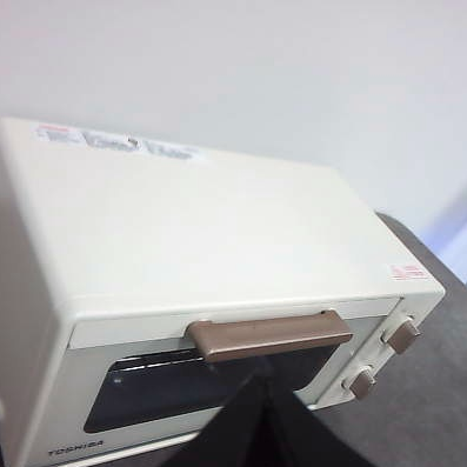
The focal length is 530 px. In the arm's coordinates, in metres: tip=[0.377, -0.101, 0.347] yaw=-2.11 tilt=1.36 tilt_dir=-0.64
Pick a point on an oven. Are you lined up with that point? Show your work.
Oven: pixel (174, 260)
Where the gripper would land if lowered straight down: below the picture
Error right in the picture ~ -0.019 m
Error up in the picture ~ 0.221 m
Picture right, in the arm's axes = (cos(yaw), sin(yaw)) = (cos(-2.11), sin(-2.11)) = (-0.513, -0.858)
Picture up, in the arm's axes = (-sin(yaw), cos(yaw)) = (0.858, -0.513)
Move = error right * picture right + error up * picture up = -0.019 * (-0.513, -0.858) + 0.221 * (0.858, -0.513) = (0.199, -0.097) m
New position = tip + move = (0.377, -0.101) + (0.199, -0.097) = (0.576, -0.198) m
Distance to move = sqrt(0.199**2 + (-0.097)**2) = 0.221 m
Lined up (within 0.02 m)? 0.221 >= 0.02, so no
